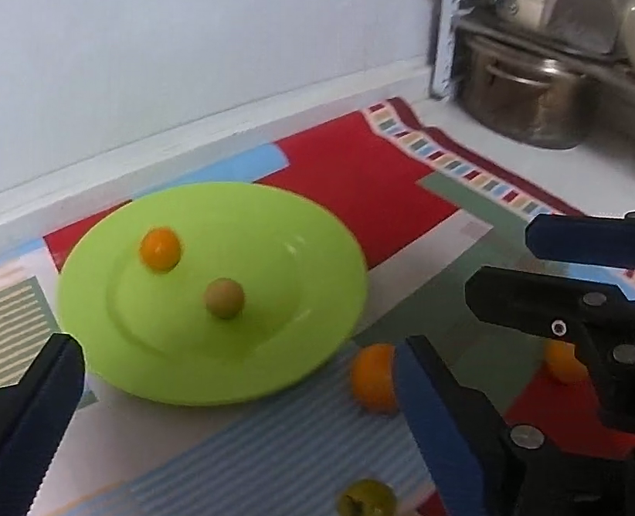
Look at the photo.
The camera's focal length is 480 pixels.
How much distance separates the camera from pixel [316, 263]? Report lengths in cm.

Estimated at 34.5cm.

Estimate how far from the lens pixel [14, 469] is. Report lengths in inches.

Depth: 2.6in.

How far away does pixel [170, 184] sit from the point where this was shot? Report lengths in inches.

Estimated at 15.9in.

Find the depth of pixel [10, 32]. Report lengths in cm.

Close to 25.2cm.

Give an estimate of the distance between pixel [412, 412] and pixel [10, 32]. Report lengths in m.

approx 0.335m

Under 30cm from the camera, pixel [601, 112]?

No.

